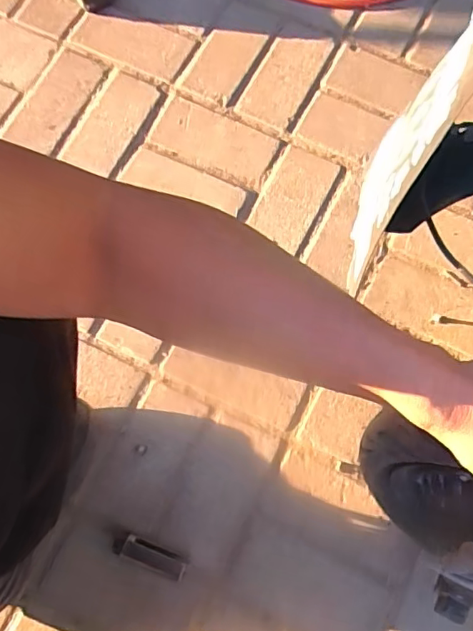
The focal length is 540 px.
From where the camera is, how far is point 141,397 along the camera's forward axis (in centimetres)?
71.1

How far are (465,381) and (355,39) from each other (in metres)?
0.72

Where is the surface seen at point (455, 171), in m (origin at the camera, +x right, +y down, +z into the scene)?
(0.165, -0.107, 0.398)

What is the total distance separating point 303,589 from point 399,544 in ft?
0.41

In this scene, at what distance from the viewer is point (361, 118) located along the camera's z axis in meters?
0.82

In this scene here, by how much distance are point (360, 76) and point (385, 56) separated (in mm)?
57

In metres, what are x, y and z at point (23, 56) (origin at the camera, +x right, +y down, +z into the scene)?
(-0.328, -0.403, 0.931)

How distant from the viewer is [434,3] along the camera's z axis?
86.9 centimetres

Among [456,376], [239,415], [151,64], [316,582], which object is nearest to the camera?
[456,376]

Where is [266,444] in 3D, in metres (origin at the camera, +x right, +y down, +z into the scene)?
(0.040, 0.166, 0.678)

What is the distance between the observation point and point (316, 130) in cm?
81.6

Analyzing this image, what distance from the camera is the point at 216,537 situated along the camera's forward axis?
0.64 m

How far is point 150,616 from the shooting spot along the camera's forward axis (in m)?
0.62

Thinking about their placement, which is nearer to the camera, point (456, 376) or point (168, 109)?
point (456, 376)

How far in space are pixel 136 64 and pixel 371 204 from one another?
59.8 centimetres

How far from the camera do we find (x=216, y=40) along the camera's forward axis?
0.88 meters

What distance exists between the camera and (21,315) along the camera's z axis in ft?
1.02

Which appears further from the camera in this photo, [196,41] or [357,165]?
[196,41]

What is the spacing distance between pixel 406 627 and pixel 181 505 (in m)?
0.30

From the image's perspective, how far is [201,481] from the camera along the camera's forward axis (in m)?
0.66

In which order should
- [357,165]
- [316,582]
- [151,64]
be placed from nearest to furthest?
[316,582]
[357,165]
[151,64]

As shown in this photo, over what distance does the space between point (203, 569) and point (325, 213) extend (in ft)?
1.62

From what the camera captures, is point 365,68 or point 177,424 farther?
point 365,68
